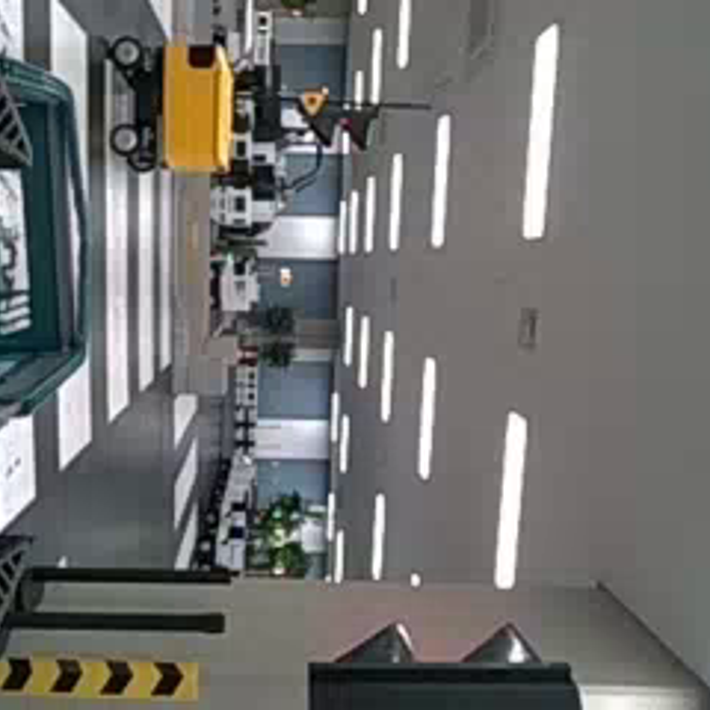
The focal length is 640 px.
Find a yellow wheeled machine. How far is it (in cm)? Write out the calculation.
Position in the image: (178, 78)
Endpoints: (171, 45), (171, 167)
Apparent span = 167 - 45 = 122 px
Physical span ≈ 71.6 cm
Distance = focal length × physical span / apparent span = 640 × 71.6 / 122 = 375.6 cm
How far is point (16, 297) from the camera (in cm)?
47.3
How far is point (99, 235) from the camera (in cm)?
376.2
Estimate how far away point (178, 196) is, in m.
6.532
